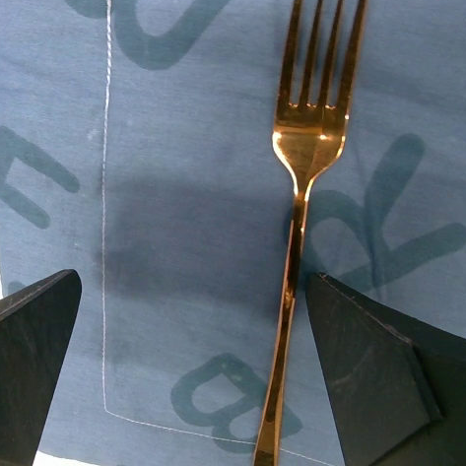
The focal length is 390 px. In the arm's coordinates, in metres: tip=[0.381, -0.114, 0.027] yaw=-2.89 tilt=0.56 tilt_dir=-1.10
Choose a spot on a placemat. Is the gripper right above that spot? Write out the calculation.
Placemat: pixel (191, 111)
Spot straight below the gripper: (195, 272)
Error right in the image: about -0.001 m
Error up in the image: about 0.062 m
Image right, in the arm's axes = (cos(yaw), sin(yaw)) = (cos(-2.89), sin(-2.89)) = (-0.969, -0.249)
Image up, in the arm's axes = (-sin(yaw), cos(yaw)) = (0.249, -0.969)
Move = error right * image right + error up * image up = -0.001 * (-0.969, -0.249) + 0.062 * (0.249, -0.969) = (0.016, -0.060) m
Goal = tip + move = (0.381, -0.114) + (0.016, -0.060) = (0.397, -0.174) m
Length of the move = sqrt(0.016^2 + (-0.060)^2) = 0.062 m
Lined up (within 0.02 m)? 0.062 >= 0.02, so no
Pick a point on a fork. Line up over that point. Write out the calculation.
Fork: pixel (299, 190)
Spot straight below the gripper: (195, 272)
Error right in the image: about 0.038 m
Error up in the image: about 0.036 m
Image right, in the arm's axes = (cos(yaw), sin(yaw)) = (cos(-2.89), sin(-2.89)) = (-0.969, -0.249)
Image up, in the arm's axes = (-sin(yaw), cos(yaw)) = (0.249, -0.969)
Move = error right * image right + error up * image up = 0.038 * (-0.969, -0.249) + 0.036 * (0.249, -0.969) = (-0.028, -0.044) m
Goal = tip + move = (0.381, -0.114) + (-0.028, -0.044) = (0.353, -0.158) m
Length of the move = sqrt((-0.028)^2 + (-0.044)^2) = 0.052 m
Lined up before the move (within 0.02 m)? 0.052 >= 0.02, so no
